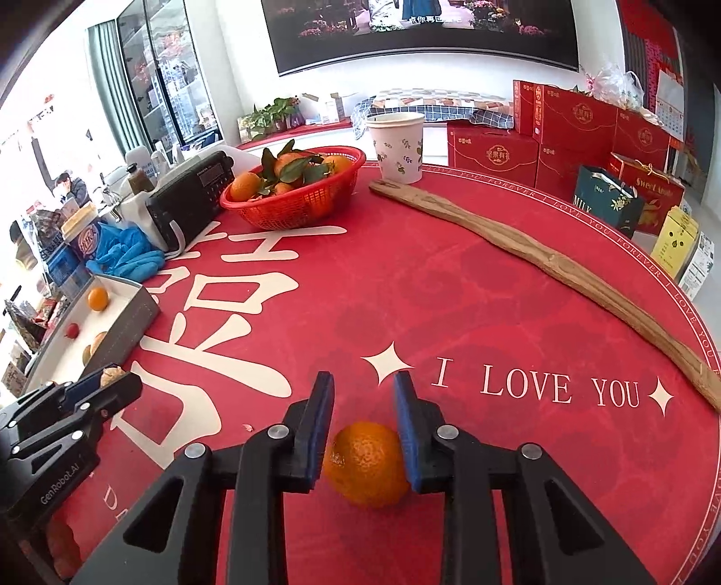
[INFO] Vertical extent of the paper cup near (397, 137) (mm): 84
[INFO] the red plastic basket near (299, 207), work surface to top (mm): 47
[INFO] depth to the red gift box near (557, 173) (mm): 920
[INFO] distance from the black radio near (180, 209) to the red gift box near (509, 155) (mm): 1261
